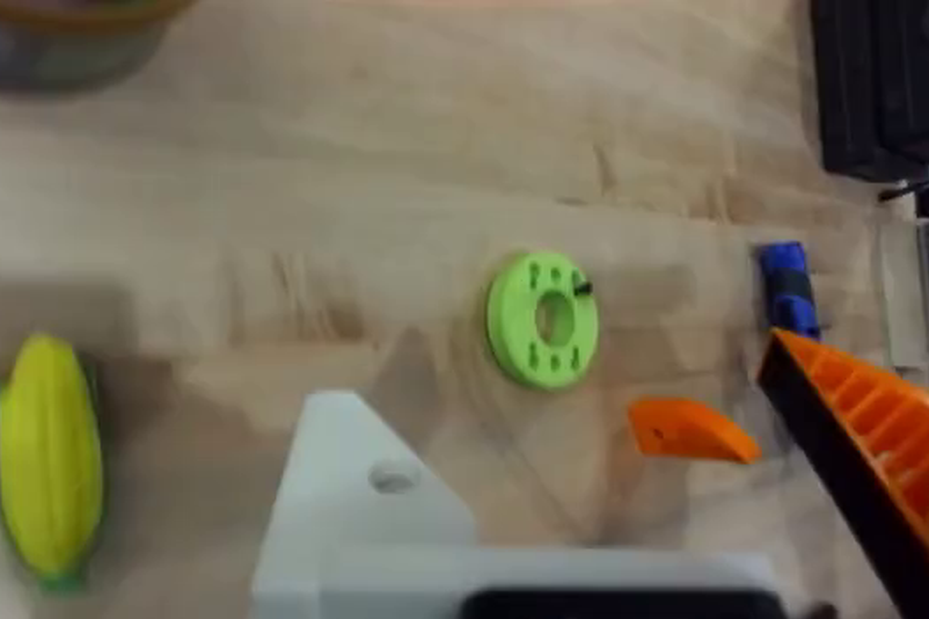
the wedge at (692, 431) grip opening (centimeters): 4.1
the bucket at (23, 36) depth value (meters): 0.202
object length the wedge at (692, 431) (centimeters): 8.6
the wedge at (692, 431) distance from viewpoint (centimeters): 45.6
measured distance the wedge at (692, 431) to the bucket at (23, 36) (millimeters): 425
